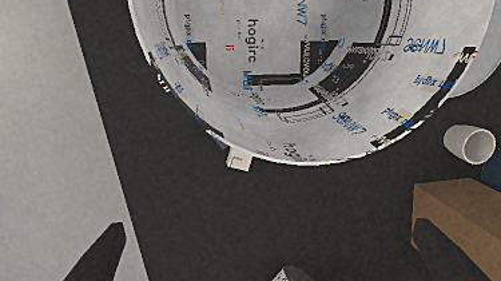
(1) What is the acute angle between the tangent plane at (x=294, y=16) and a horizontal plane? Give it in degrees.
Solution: ~0°.
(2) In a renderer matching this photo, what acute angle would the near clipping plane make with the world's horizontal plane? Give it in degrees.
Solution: ~18°.
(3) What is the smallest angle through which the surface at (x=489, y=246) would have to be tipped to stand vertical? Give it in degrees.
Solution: ~0°.
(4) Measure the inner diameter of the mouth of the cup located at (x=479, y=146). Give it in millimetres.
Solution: ~40 mm.
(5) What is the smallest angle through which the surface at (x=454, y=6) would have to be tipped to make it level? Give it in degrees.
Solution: ~84°.
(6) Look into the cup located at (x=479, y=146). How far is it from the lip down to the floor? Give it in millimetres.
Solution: ~41 mm.
